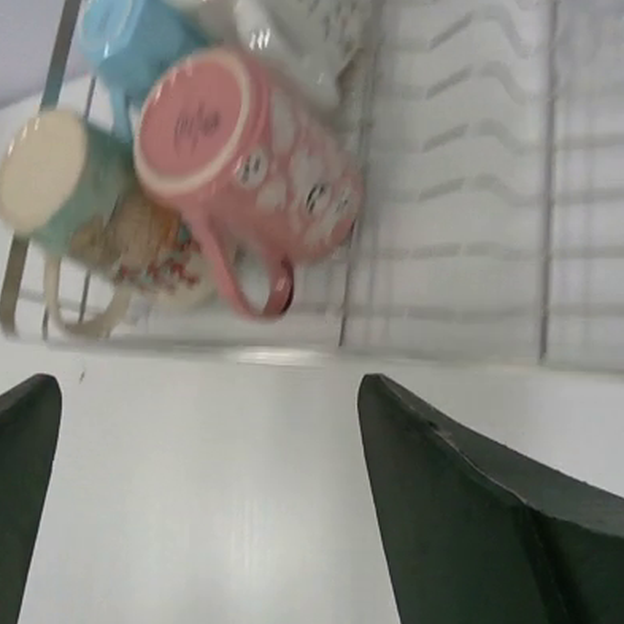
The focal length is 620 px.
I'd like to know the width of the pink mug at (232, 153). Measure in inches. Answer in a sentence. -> From the image, the width of the pink mug at (232, 153) is estimated at 3.5 inches.
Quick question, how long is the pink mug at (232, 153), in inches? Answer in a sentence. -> The estimate for the length of the pink mug at (232, 153) is 5.4 inches.
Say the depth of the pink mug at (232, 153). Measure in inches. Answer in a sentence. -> From the lens, the pink mug at (232, 153) is about 11.7 inches away.
